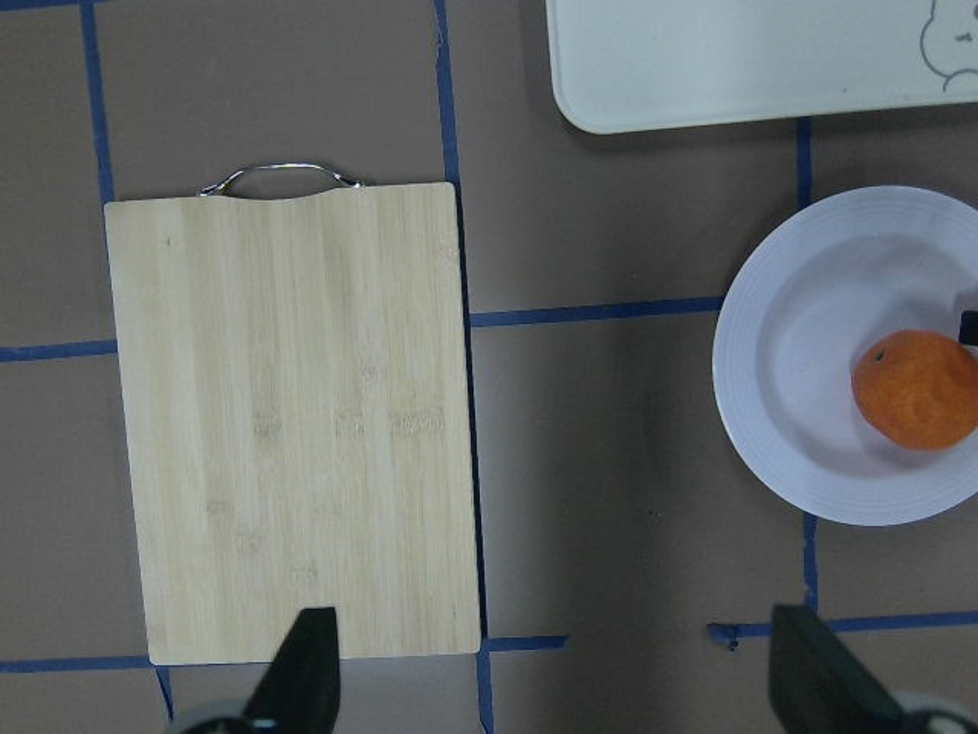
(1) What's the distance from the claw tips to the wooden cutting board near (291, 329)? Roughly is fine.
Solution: approximately 371 millimetres
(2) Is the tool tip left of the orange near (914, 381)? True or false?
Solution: true
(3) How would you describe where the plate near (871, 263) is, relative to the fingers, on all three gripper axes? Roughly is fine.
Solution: 238 millimetres right, 92 millimetres up and 328 millimetres forward
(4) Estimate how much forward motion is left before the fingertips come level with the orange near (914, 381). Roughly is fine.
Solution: approximately 284 millimetres
